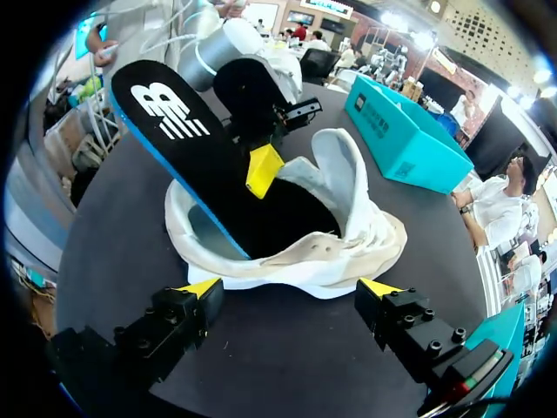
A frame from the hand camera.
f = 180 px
Out of the insole at (187,131) and pixel (152,213), which is closer in?
=> the insole at (187,131)
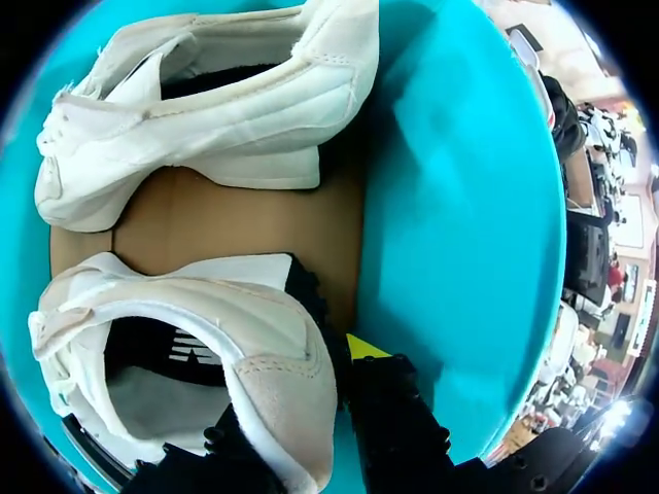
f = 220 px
Out of pixel (277,263) and pixel (461,353), which is closer in?
=> pixel (461,353)
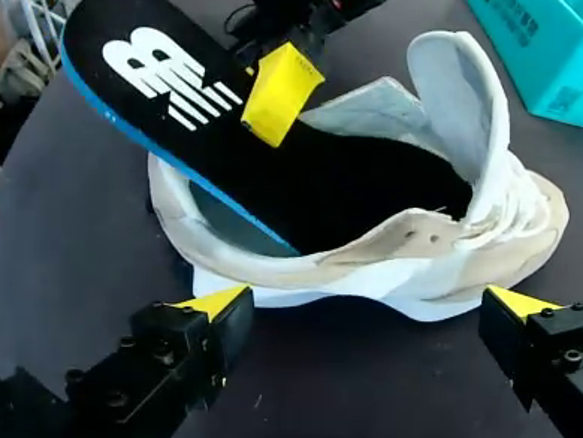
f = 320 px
Out of the whole insole at (171,84) and pixel (238,224), which is closer in?
=> the whole insole at (171,84)
